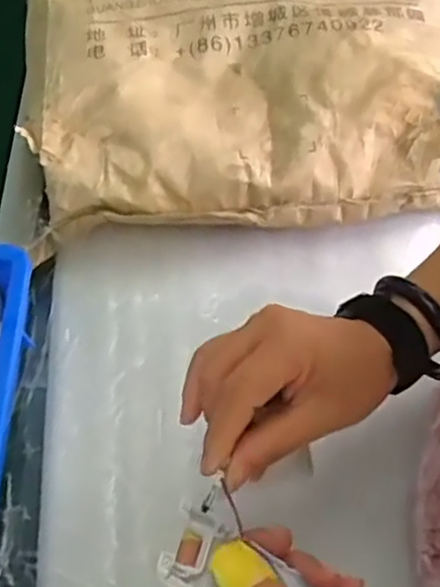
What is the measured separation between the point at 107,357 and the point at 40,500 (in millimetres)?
128

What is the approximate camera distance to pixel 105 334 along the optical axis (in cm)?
60.0

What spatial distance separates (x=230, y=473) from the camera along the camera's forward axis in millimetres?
332

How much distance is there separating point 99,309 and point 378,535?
31.3 cm

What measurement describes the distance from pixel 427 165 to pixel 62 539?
0.45 metres

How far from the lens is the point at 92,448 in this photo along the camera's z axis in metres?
0.57

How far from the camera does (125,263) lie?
23.78 inches

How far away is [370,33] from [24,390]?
0.47 meters

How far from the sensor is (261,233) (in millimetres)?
612

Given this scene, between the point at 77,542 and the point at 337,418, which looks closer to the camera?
the point at 337,418

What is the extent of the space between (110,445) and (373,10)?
48.6 centimetres

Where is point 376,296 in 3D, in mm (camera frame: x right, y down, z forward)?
(95, 1, 396)

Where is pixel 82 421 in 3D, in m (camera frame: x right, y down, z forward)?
(-0.119, 0.109, 0.578)

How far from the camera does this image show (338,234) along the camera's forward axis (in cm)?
62.0

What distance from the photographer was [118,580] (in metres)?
0.53

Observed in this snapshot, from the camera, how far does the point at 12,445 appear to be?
57.9 centimetres

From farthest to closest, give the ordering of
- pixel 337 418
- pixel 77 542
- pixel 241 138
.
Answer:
pixel 241 138 > pixel 77 542 > pixel 337 418

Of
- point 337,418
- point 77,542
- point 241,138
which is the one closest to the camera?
point 337,418

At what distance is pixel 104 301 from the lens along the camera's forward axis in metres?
0.60

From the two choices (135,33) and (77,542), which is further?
(135,33)

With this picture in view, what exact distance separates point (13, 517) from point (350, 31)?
0.53 metres

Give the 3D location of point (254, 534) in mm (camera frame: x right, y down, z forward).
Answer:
(18, 123, 353)
